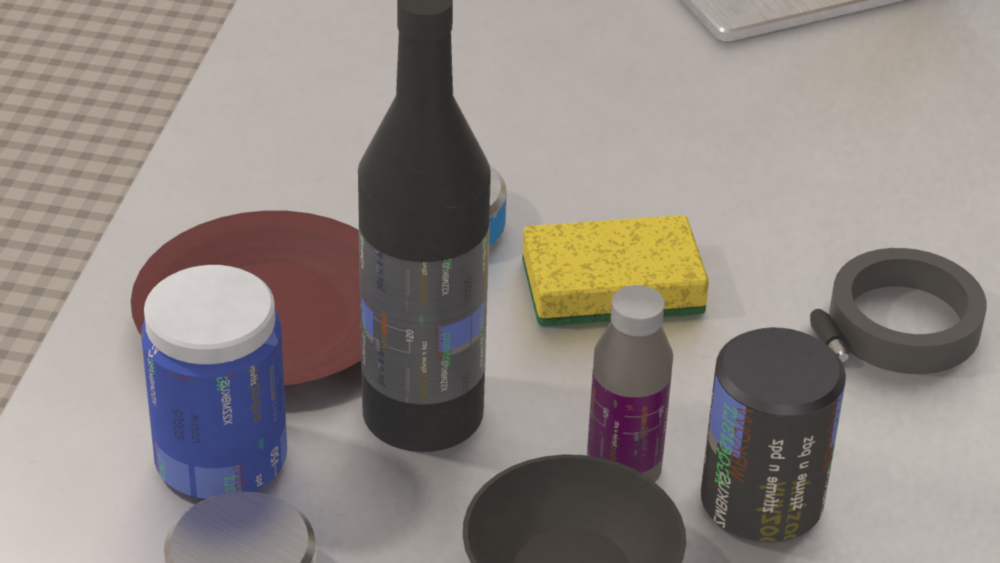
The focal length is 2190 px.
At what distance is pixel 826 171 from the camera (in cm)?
157.3

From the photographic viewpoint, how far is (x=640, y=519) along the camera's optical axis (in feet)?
4.194

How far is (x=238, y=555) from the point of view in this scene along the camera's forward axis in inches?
48.21

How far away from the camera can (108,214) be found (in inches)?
112.69

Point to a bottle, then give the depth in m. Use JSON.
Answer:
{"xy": [631, 384], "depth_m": 1.263}

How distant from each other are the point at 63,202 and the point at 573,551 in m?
1.737

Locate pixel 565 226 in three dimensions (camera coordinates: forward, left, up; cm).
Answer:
(147.0, -4.4, 3.7)

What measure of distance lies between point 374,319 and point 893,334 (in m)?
0.343

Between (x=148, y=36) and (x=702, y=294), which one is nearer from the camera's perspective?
(x=702, y=294)

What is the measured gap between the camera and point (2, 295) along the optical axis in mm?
2733

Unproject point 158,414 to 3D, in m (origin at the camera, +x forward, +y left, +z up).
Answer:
(1.273, 0.198, -0.077)

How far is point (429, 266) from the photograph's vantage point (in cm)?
124.8

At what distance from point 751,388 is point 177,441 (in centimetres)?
33.3

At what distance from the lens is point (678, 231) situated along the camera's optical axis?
1.469 m

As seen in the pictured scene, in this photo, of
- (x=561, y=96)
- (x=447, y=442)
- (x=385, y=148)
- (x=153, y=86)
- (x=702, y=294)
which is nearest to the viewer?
(x=385, y=148)

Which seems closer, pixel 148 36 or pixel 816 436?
pixel 816 436

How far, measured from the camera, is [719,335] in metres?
1.432

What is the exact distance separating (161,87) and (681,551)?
1.986 meters
